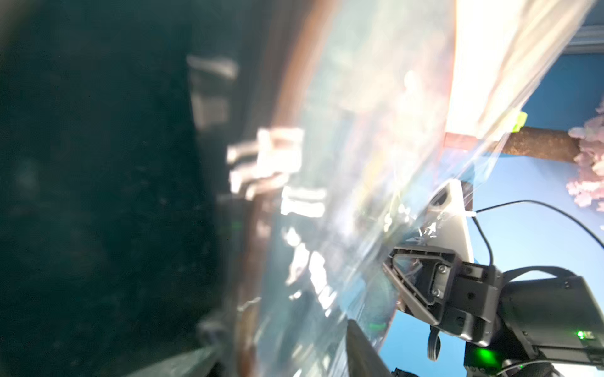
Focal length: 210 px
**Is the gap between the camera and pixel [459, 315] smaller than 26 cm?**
yes

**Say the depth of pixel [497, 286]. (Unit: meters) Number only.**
0.180

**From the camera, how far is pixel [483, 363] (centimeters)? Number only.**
22.8

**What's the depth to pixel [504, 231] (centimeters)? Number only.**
52.8

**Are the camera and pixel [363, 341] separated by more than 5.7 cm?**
yes

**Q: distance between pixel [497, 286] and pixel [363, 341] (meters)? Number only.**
0.179

